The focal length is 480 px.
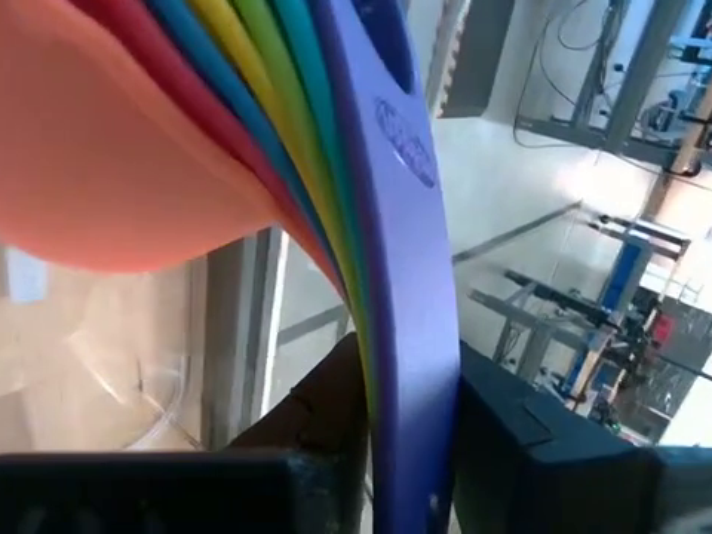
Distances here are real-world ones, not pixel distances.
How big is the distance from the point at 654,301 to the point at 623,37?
6.975 feet

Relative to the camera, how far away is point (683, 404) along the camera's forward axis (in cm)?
364.4

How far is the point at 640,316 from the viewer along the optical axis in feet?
12.35

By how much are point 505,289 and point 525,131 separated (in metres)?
1.17

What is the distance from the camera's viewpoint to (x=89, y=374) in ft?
0.55

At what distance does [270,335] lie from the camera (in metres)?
0.20

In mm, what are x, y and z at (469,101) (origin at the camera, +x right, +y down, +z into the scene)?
(498, -725, 2103)

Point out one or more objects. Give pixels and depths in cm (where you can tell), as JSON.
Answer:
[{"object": "measuring cups", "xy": [97, 134]}, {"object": "stacked flat handles", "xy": [396, 370], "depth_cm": 6.7}]

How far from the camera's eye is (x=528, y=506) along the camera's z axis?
5.8 cm

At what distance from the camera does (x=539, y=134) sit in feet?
9.27

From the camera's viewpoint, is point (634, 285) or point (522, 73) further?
point (634, 285)

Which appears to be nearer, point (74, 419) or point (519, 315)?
point (74, 419)

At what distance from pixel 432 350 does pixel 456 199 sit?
2326 mm

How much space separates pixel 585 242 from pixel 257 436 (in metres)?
4.49

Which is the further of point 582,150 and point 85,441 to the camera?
point 582,150

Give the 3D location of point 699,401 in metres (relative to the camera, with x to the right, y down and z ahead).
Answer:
(2.597, 1.015, 3.584)

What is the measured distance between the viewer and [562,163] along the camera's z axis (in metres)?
3.38

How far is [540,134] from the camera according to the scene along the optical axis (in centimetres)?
282.8
